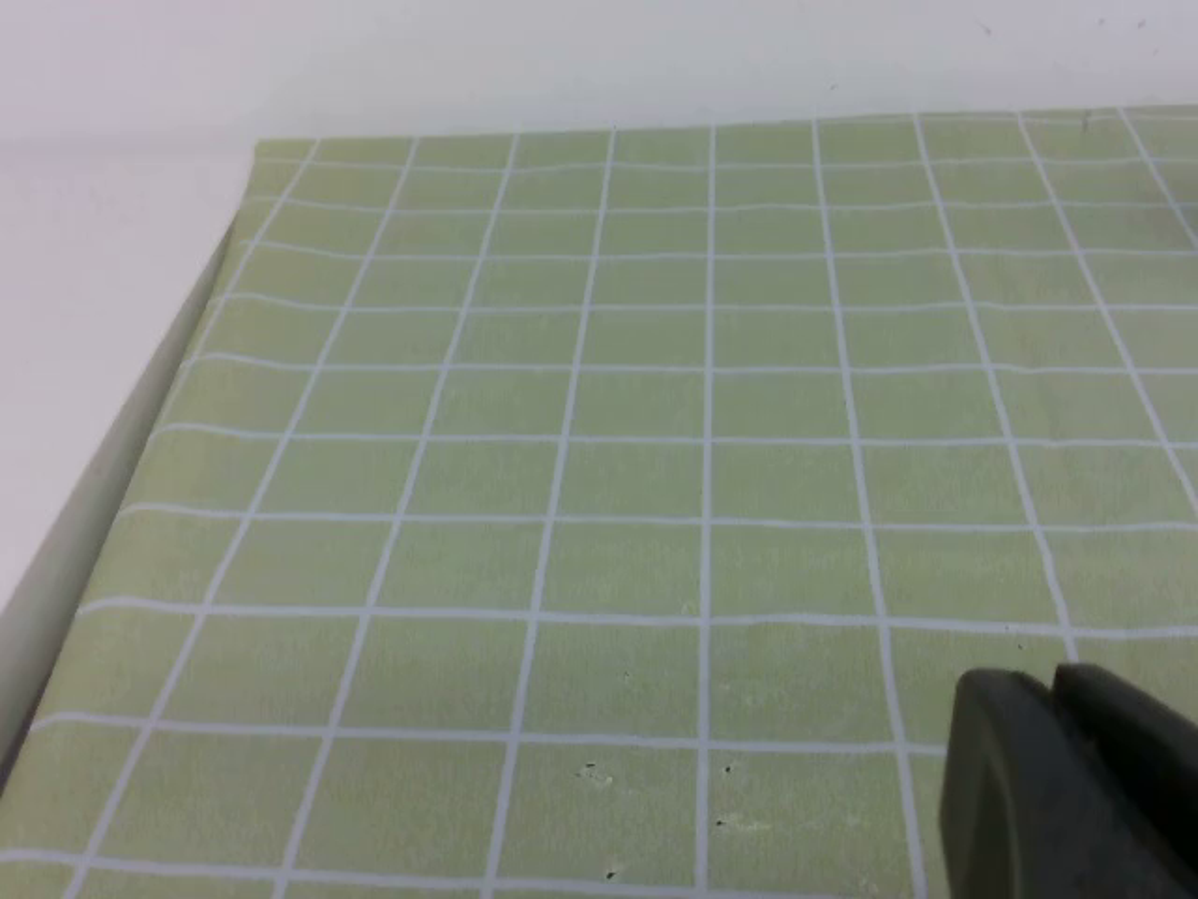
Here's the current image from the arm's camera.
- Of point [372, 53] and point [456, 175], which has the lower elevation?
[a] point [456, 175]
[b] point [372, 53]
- [a]
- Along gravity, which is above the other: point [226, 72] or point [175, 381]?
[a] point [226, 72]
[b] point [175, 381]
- [a]
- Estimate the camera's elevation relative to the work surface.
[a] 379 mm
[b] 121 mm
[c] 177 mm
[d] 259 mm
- [d]
